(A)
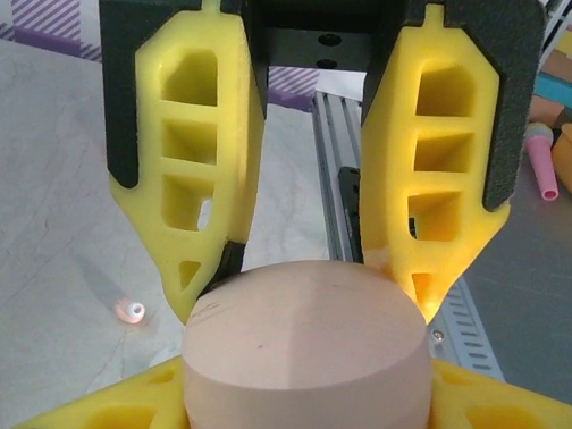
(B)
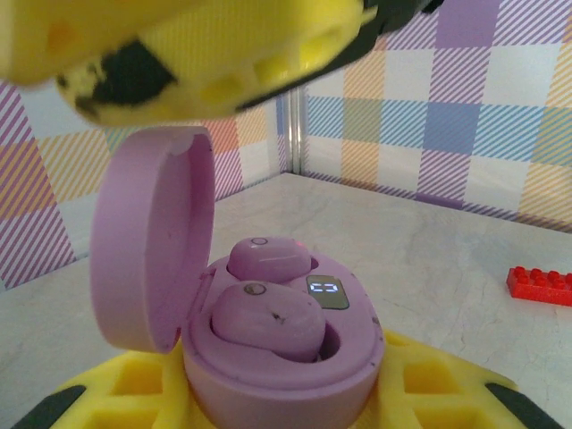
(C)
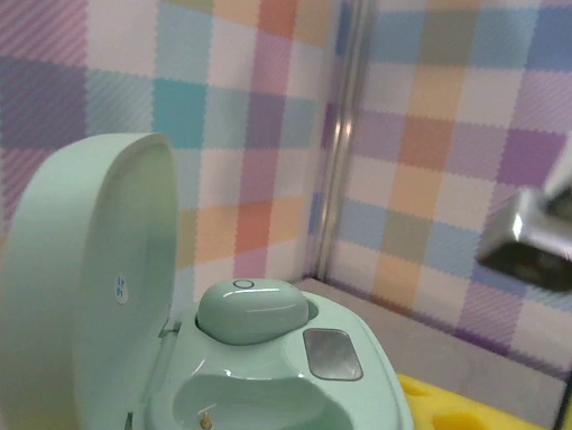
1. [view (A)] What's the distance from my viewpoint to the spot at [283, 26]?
4.7 in.
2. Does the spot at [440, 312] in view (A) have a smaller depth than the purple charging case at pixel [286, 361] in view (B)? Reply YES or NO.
NO.
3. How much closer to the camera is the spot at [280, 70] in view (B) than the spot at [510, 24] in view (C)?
24.5 in.
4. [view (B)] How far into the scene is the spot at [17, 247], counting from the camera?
17.6 in.
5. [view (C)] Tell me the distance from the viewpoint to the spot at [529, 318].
28.5 in.
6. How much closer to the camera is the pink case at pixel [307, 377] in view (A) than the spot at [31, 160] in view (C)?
15.4 in.
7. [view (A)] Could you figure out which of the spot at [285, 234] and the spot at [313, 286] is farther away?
The spot at [285, 234].
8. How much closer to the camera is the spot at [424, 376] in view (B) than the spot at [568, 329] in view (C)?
24.6 in.
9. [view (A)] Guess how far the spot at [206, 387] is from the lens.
2.4 in.
